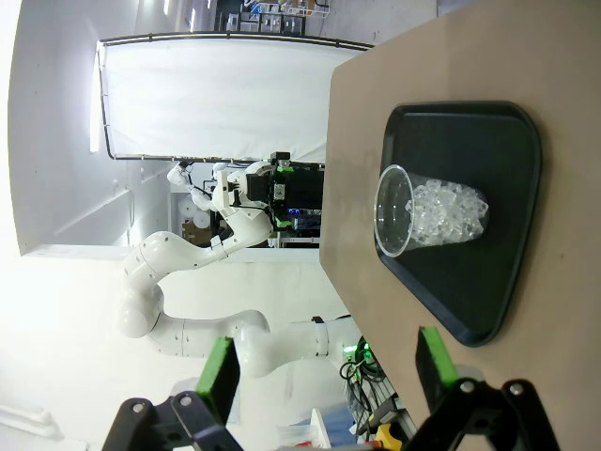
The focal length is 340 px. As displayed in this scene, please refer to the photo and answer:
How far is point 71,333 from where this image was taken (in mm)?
1757

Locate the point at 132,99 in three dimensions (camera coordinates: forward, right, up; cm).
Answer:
(208.4, -120.7, 99.1)

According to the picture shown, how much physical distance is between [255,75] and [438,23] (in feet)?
6.564

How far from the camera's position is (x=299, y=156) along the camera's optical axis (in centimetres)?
231.8

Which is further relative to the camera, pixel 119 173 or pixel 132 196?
pixel 132 196

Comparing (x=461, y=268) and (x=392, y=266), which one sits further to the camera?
(x=392, y=266)

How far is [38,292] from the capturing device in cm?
166.9

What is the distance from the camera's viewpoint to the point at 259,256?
1945mm

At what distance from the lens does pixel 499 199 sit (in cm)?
30.8

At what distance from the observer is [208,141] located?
2229mm

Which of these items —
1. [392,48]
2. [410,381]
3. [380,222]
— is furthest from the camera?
[392,48]

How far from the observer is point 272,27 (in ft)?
17.550

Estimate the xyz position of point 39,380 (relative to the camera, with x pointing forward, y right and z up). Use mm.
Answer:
(1789, -1921, -1055)

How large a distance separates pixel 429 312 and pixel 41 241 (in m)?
2.751

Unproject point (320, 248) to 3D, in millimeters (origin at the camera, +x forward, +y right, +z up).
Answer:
(1025, 61, -36)

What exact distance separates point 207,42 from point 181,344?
207.3cm

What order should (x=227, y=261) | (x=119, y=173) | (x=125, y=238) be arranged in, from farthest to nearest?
(x=125, y=238) → (x=119, y=173) → (x=227, y=261)

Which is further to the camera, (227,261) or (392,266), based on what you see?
(227,261)

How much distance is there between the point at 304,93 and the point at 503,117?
211.9cm

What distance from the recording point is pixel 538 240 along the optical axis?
254mm

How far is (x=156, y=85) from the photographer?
6.810 ft

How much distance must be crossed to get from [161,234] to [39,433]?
2776 mm

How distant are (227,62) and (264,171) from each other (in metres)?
1.832
